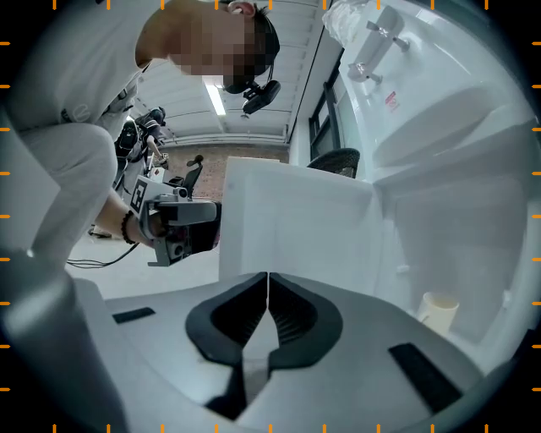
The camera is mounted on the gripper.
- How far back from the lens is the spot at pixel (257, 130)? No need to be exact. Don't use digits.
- Three hundred thirty-six centimetres.
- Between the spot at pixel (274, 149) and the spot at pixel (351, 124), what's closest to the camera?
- The spot at pixel (351, 124).
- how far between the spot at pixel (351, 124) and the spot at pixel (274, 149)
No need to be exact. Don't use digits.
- Two hundred sixty-five centimetres.
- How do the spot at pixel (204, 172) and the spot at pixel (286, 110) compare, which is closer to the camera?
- The spot at pixel (286, 110).
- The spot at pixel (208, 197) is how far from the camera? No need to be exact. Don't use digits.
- Three hundred thirty-three centimetres.
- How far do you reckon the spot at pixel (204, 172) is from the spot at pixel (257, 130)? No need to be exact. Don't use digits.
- One hundred ninety-seven centimetres.
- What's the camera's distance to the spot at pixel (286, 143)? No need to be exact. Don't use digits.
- Three hundred forty-one centimetres.
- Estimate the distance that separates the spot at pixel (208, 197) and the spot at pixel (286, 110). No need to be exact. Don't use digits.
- Three hundred four centimetres.
